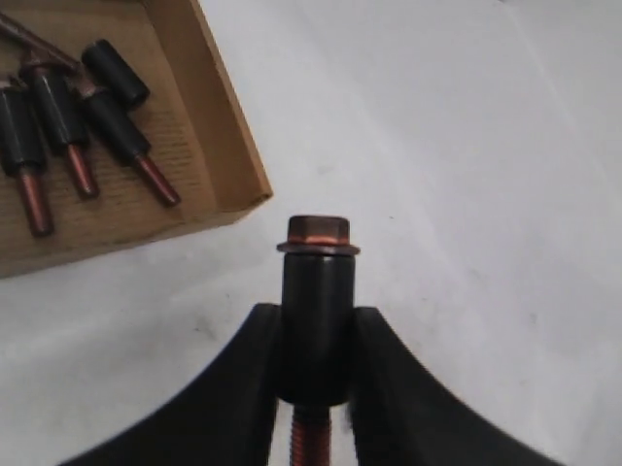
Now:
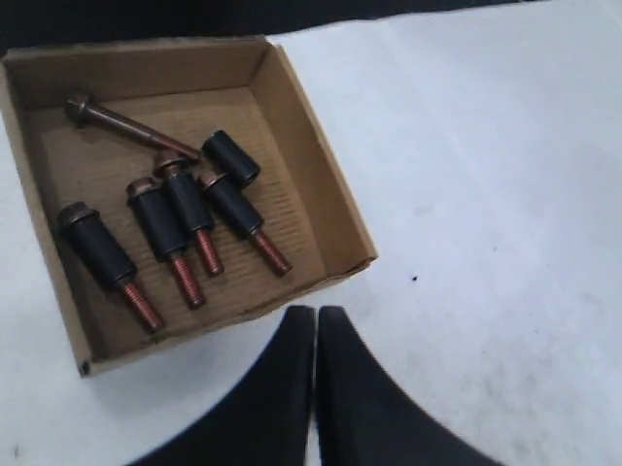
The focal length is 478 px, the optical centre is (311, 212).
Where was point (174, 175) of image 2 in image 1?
[43, 79]
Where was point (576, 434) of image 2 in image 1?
hidden
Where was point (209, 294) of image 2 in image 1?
[77, 219]
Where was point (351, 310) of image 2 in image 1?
[241, 253]
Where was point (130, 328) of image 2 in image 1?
out of view
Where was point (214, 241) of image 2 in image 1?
[90, 162]
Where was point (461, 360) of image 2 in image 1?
hidden
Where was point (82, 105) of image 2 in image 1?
out of view
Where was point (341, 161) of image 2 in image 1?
[245, 101]
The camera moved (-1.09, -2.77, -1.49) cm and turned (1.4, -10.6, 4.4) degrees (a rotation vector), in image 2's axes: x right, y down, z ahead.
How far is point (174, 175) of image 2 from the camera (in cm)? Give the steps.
In image 1: (43, 79)
Lens distortion: small
Corrected for the turn = (43, 79) rotated by (-1.4, 10.6, -4.4) degrees = (143, 118)
Shift in y = 118 − 175 = -57 px
Pixels from centre = 118 − 212 = -94 px
Depth = (focal length × move down − pixels from centre × move ahead) / shift = (478 × (-2.77) − (-94) × (-1.49)) / (-57) = (-1324.06 − 140.06) / (-57) = -1464.12 / (-57) = 25.7 cm
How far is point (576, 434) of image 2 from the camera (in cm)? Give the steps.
In image 1: hidden, so can't triangulate
Depth ≈ 31.3 cm
